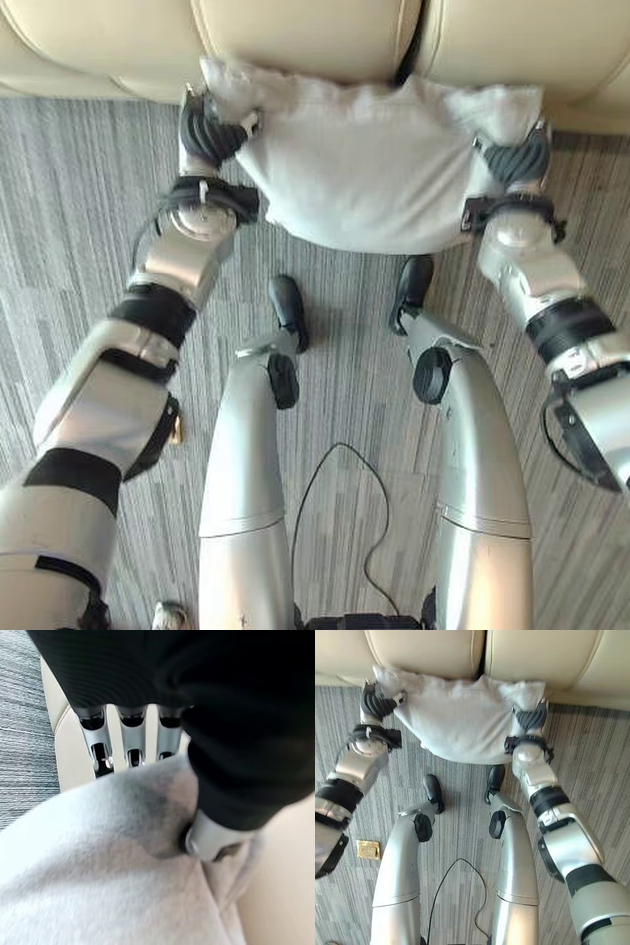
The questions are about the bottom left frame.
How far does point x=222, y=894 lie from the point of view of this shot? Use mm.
~106 mm
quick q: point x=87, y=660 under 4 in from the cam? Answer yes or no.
Yes
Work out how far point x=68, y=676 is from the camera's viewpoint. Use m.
~0.072 m
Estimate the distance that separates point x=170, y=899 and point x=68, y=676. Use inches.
~4.0 in
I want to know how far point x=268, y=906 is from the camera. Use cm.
~15.2 cm
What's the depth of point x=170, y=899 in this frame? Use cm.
~9.8 cm
